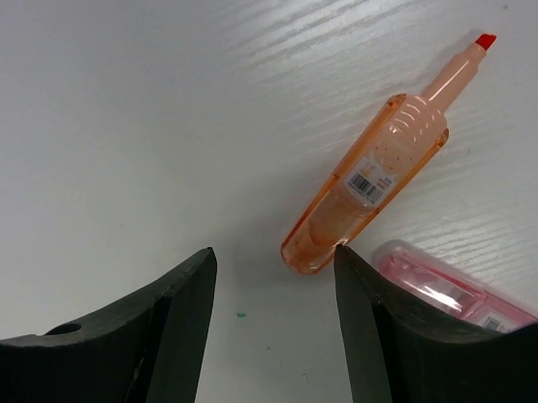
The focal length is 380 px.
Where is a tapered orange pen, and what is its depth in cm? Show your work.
Pixel: (407, 131)
Endpoints: (286, 263), (495, 36)
Apparent span = √((495 - 286)² + (263 - 36)²) = 309 px
Real span ≈ 12.1 cm
Distance from the camera = focal length · real span / apparent span = 380 · 12.1 / 309 = 14.9 cm
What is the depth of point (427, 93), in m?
0.148
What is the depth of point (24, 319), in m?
0.203
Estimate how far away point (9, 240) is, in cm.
19.1
